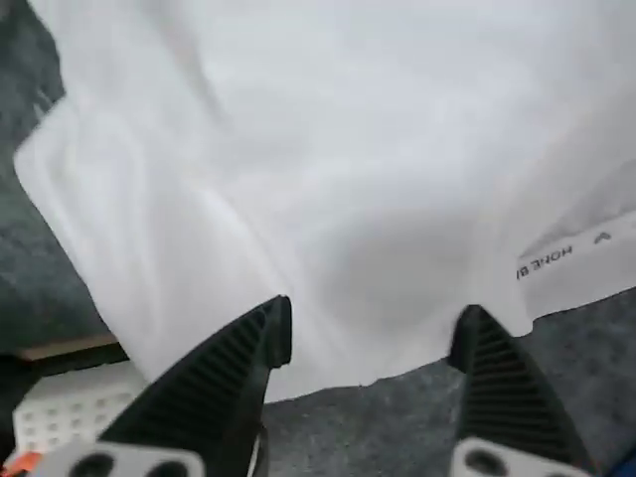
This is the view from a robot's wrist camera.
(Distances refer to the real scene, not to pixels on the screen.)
Pixel column 159, row 345 and pixel column 103, row 455 sit about 4.5 in from each other.
Pixel column 36, row 284 has a depth from the camera of 6.7 in.
The z-distance from the camera to pixel column 70, row 334 is 7.2 in.
In the comparison between pixel column 159, row 345 and pixel column 103, row 455, the closer to the camera is pixel column 103, row 455.
The scene depth at pixel column 58, row 112 is 5.6 in.
